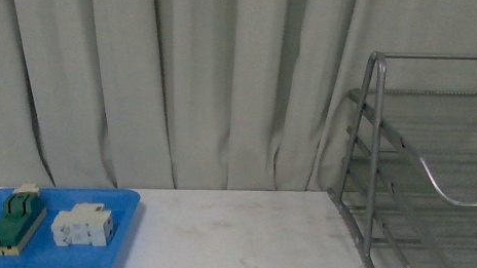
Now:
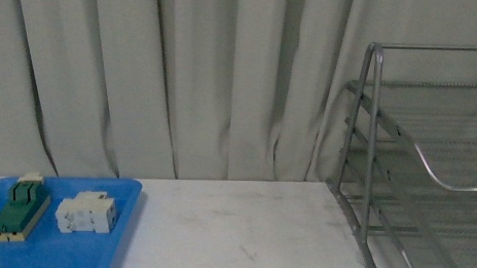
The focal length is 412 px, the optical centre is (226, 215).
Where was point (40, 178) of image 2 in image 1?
[36, 189]
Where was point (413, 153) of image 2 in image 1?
[418, 166]
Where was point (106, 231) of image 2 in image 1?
[103, 244]
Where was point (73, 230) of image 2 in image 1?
[69, 243]
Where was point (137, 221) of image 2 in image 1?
[135, 233]
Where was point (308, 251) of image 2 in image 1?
[310, 264]
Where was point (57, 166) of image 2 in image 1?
[53, 177]
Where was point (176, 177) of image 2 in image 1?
[175, 187]
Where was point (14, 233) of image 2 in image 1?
[9, 247]
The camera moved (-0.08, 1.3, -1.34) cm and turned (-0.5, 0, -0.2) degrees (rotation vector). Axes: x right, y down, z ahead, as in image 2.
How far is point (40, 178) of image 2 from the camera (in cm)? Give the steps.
Same point in image 1: (36, 189)
Lens distortion: small
Without the rotation = (36, 189) rotated by (0.5, 0, 0.2) degrees = (36, 185)
Disparity in y = 185 − 178 = 7 px, too small to triangulate
Estimated depth ≈ 66.4 cm
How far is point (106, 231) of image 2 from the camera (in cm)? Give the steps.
Same point in image 1: (103, 244)
Lens distortion: small
Without the rotation = (103, 244) rotated by (0.5, 0, 0.2) degrees = (103, 240)
Disparity in y = 240 − 231 = 9 px, too small to triangulate
Estimated depth ≈ 60.0 cm
